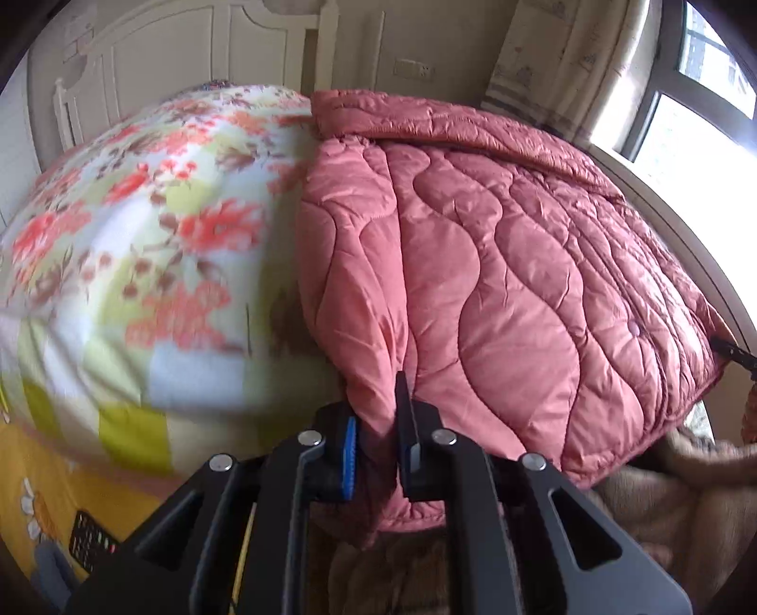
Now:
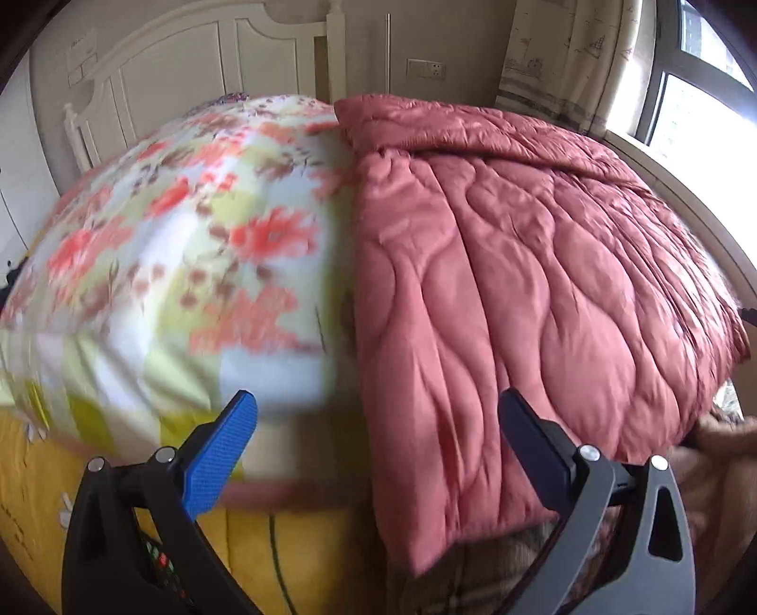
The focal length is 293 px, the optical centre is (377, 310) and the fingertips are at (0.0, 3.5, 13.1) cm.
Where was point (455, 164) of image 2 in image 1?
[411, 154]
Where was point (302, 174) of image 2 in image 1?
[262, 166]
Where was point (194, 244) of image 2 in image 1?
[143, 234]
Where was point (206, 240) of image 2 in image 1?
[155, 229]
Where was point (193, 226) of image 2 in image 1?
[145, 214]
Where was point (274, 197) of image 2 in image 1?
[229, 189]
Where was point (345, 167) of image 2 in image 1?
[305, 161]
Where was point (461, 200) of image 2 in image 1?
[407, 184]
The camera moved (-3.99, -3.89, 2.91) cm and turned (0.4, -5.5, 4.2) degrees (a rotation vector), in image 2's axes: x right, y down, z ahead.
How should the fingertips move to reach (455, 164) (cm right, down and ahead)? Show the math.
Match in image 1: (411, 154)
Lens distortion: too large to triangulate
Estimated depth: about 23.2 cm
Right of the camera: about 7.0 cm
Down from the camera: about -13.1 cm
From the fingertips = (right, down, depth) - fingertips = (7.0, -13.1, 23.2) - (0.0, 3.5, 13.1) = (7.0, -16.6, 10.1) cm
Is that point where the fingertips would close? no
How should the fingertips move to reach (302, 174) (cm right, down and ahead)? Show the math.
Match in image 1: (262, 166)
Lens distortion: too large to triangulate
Estimated depth: about 27.4 cm
Right of the camera: about -7.8 cm
Down from the camera: about -14.2 cm
From the fingertips = (right, down, depth) - fingertips = (-7.8, -14.2, 27.4) - (0.0, 3.5, 13.1) = (-7.8, -17.7, 14.3) cm
Is that point where the fingertips would close? no
